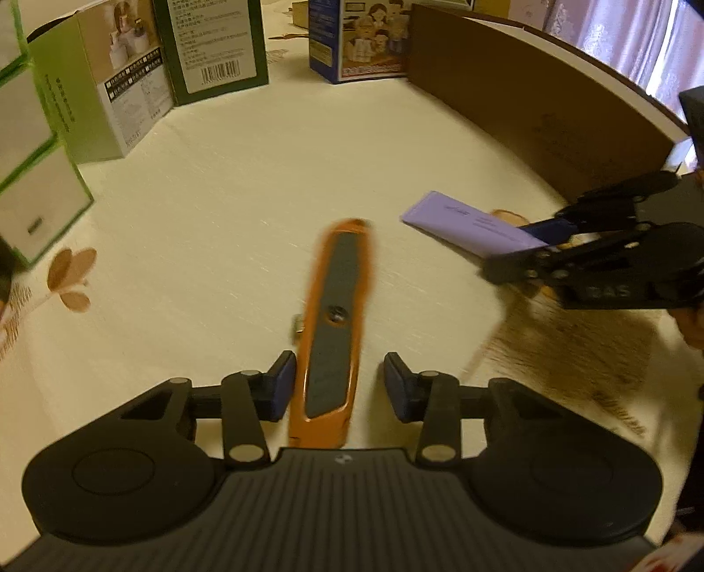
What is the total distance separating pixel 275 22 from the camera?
2.117 feet

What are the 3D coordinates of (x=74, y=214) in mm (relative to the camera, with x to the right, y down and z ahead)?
(-252, -60, 227)

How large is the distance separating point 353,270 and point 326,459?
126mm

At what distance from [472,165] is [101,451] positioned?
1.042ft

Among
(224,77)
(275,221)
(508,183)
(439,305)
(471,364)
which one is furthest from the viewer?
(224,77)

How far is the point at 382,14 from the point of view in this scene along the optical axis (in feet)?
1.014

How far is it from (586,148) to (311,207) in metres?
0.245

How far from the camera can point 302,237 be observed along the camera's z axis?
0.218 meters

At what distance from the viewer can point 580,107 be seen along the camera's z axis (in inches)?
7.75

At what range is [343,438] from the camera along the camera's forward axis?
5.07 inches

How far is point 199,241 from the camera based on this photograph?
21.6cm

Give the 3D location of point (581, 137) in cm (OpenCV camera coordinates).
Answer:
(20.9, -12.4, 21.1)

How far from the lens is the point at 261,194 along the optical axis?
24.4cm

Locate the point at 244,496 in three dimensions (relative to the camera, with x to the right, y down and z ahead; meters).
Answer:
(-0.018, 0.039, 0.048)

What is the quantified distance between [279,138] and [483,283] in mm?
225

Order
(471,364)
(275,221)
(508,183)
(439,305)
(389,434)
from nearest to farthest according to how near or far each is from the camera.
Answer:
(389,434) → (471,364) → (439,305) → (275,221) → (508,183)

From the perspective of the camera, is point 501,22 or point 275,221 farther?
point 501,22

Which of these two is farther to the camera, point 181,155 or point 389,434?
point 181,155

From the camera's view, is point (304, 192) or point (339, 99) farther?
point (339, 99)

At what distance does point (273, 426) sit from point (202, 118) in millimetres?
342

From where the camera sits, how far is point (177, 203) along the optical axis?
239 mm

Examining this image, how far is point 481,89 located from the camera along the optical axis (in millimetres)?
293

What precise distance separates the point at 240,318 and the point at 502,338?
0.506ft
